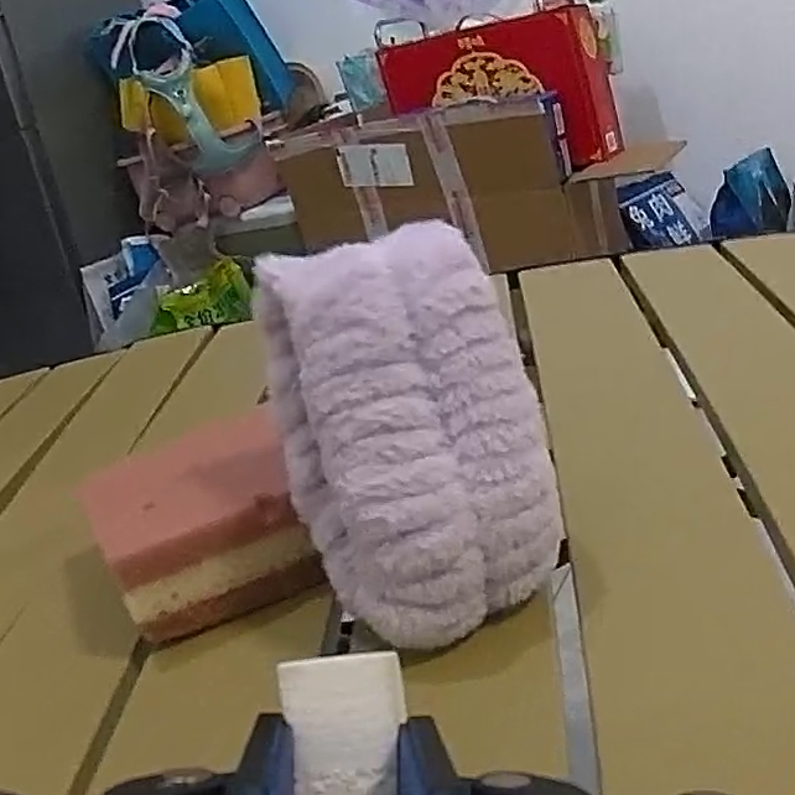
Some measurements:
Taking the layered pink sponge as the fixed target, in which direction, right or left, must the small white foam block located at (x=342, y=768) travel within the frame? Left.
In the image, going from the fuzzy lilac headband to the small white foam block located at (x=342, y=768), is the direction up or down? Down.
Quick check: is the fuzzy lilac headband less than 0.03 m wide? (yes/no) No.
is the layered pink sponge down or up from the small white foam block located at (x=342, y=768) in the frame Up.
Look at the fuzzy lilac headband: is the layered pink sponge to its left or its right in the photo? Left.
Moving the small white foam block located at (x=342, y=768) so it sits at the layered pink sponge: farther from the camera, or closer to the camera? Farther.
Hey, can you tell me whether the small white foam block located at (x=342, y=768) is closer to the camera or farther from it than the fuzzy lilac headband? Closer.
